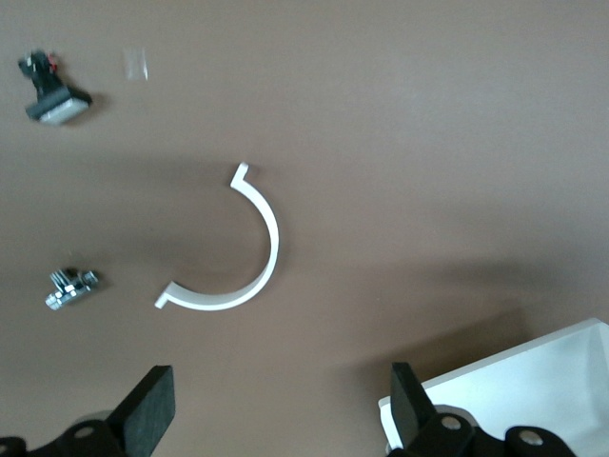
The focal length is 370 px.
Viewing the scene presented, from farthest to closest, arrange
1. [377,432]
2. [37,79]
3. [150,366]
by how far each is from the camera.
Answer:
[377,432] > [150,366] > [37,79]

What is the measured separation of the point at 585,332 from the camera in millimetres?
400

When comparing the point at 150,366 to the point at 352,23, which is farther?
the point at 150,366

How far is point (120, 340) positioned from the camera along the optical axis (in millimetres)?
455

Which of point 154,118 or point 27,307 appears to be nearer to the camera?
point 154,118

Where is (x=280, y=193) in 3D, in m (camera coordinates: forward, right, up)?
(0.413, -0.030, 0.044)

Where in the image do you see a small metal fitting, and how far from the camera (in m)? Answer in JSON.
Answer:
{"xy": [68, 288], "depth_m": 0.416}

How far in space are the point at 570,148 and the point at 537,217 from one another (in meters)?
0.084

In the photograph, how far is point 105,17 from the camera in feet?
1.175

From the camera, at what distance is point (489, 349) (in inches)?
18.97

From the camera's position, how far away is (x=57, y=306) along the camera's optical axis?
423 millimetres

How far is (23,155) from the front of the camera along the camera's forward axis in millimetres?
391

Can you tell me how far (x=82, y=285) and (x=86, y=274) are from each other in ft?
0.042

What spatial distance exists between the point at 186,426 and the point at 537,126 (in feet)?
1.875

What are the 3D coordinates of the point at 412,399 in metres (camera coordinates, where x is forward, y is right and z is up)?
(0.119, 0.034, -0.054)

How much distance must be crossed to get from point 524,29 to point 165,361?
0.557 m

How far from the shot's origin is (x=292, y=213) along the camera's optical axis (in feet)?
1.377

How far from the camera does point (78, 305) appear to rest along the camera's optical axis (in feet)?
1.445
